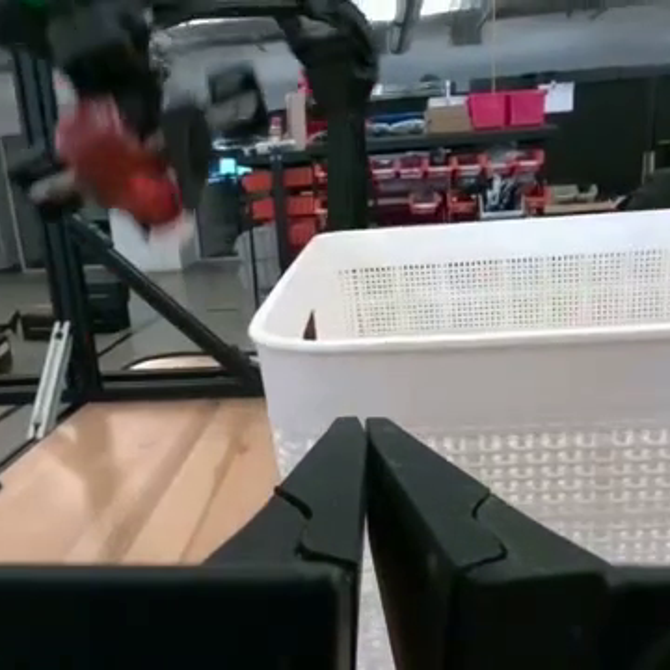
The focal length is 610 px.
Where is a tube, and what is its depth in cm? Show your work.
Position in the image: (121, 159)
Edge pixels: (69, 115), (167, 225)
Size in the image = √((167 − 69)² + (225 − 115)²) = 147 px
Real size ≈ 9.8 cm
Distance from the camera = focal length × real size ÷ size in the image = 610 × 9.8 ÷ 147 = 40.7 cm
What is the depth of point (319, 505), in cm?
7.1
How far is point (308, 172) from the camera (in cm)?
239.7
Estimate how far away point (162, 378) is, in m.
0.80
